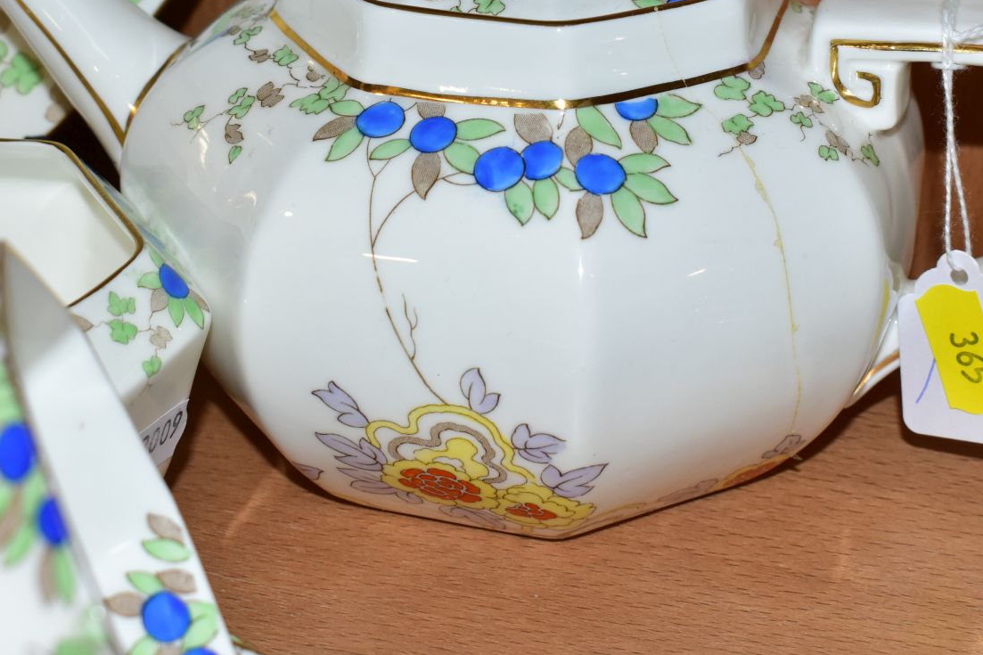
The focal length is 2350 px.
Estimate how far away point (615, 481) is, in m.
0.475
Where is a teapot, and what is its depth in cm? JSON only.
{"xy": [539, 181], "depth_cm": 45.5}
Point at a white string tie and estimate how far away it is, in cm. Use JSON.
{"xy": [946, 72], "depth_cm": 48.8}
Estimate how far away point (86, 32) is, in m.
0.520
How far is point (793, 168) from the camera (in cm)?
47.0
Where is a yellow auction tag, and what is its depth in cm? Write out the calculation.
Position in the image: (962, 356)
Endpoints: (942, 256), (980, 442)
Size in the image = √((980 − 942)² + (442 − 256)²) = 190 px
Physical size ≈ 4.0 cm
Depth = focal length × physical size / size in the image = 2350 × 4.0 / 190 = 49.5 cm
